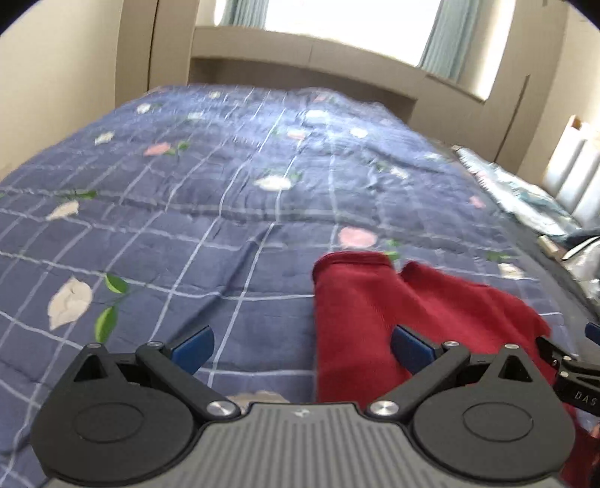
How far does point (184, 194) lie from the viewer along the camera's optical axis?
0.319 m

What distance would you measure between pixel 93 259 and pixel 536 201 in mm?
1222

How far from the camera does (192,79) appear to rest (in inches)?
52.69

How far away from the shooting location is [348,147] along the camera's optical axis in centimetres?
53.2

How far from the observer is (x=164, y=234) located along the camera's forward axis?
25.6cm

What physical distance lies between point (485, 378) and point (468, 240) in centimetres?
35.4

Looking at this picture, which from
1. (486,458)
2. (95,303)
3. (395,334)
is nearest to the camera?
(486,458)

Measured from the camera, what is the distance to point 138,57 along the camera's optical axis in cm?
115.4

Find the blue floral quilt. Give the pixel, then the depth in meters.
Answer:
[210, 195], 0.327 meters

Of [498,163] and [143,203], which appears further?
[498,163]

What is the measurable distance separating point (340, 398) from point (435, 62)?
2309 mm

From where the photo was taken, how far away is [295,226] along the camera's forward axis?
30.3 centimetres

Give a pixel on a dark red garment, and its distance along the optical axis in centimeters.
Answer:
(379, 312), 16.6 centimeters

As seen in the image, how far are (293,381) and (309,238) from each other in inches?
6.14

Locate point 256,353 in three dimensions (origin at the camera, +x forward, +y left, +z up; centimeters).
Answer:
(18.3, 3.2, -6.6)

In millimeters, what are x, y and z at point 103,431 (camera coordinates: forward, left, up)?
(41, 44, -39)

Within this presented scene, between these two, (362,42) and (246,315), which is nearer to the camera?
(246,315)

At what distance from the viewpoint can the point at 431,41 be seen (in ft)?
4.654

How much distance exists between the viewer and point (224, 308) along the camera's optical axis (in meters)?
0.211
